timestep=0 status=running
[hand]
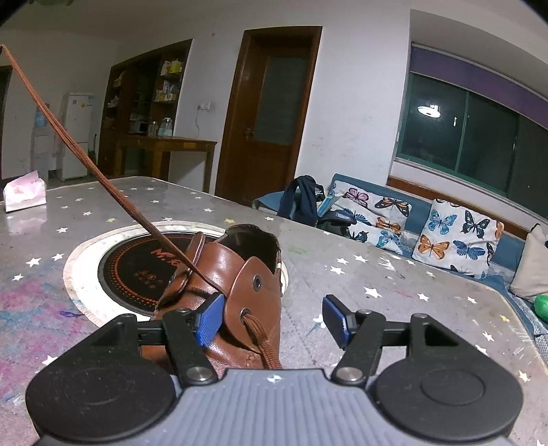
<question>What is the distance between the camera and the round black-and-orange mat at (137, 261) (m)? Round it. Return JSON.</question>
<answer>{"value_m": 0.32}</answer>
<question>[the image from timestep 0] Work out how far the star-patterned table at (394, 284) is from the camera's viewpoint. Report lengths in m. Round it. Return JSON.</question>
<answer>{"value_m": 0.38}</answer>
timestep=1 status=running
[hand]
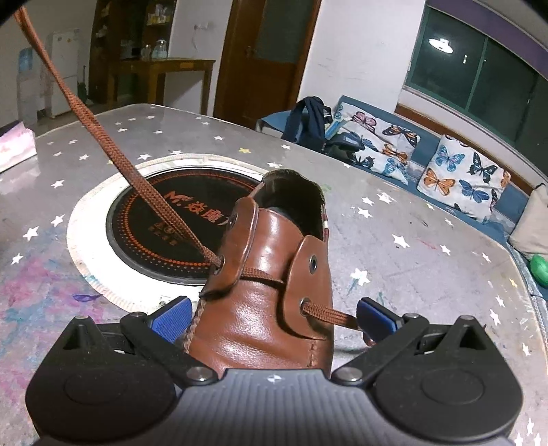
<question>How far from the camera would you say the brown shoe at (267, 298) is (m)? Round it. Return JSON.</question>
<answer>{"value_m": 0.14}</answer>
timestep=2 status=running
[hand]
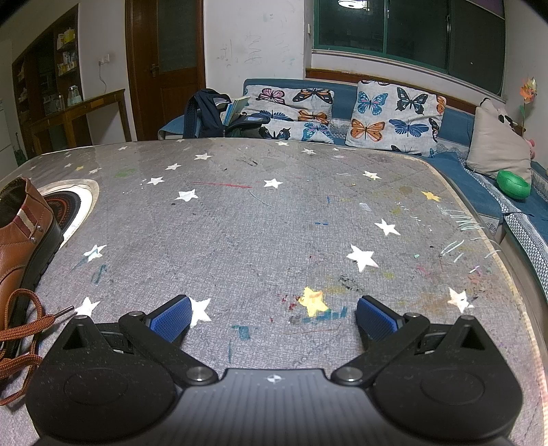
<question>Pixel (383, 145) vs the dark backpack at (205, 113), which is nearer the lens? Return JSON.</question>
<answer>{"value": "dark backpack at (205, 113)"}</answer>
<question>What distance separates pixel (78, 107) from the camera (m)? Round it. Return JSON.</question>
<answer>{"value_m": 1.40}</answer>
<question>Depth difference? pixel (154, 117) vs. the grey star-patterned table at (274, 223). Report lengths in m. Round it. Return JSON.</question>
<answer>{"value_m": 1.93}</answer>
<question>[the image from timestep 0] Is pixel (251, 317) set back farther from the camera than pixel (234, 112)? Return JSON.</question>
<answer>{"value": false}</answer>
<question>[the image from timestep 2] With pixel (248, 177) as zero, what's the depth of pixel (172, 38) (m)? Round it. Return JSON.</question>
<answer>{"value_m": 1.40}</answer>
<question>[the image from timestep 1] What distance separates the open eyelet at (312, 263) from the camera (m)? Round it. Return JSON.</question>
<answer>{"value_m": 0.15}</answer>
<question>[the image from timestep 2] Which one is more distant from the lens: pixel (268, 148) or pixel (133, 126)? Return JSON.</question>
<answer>{"value": "pixel (133, 126)"}</answer>
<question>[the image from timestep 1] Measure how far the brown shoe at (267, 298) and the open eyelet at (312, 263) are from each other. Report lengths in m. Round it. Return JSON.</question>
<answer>{"value_m": 0.04}</answer>
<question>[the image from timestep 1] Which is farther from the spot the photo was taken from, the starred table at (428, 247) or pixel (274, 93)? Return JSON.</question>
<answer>{"value": "pixel (274, 93)"}</answer>
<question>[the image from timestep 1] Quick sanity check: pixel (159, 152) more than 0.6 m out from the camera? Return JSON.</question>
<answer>{"value": false}</answer>
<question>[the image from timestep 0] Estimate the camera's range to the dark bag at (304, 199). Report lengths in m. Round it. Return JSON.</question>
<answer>{"value_m": 1.31}</answer>
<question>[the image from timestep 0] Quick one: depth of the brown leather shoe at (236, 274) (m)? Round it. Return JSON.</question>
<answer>{"value_m": 0.16}</answer>
